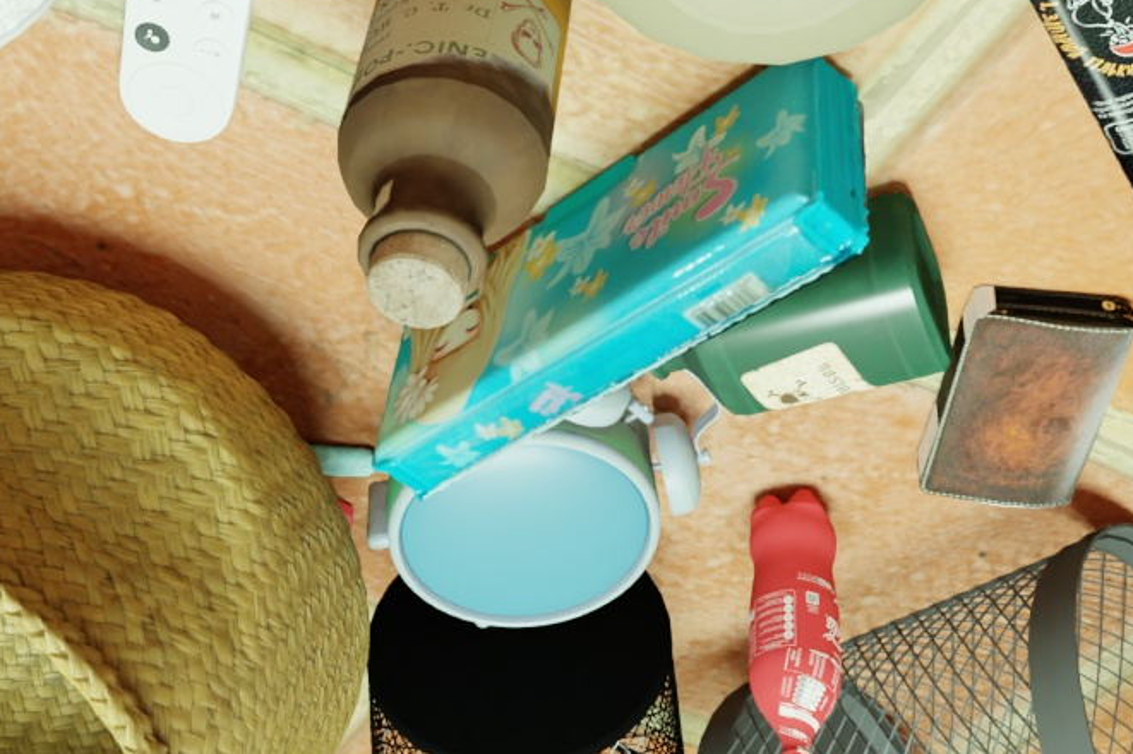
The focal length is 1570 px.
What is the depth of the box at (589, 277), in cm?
60.3
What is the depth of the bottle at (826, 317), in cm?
63.2
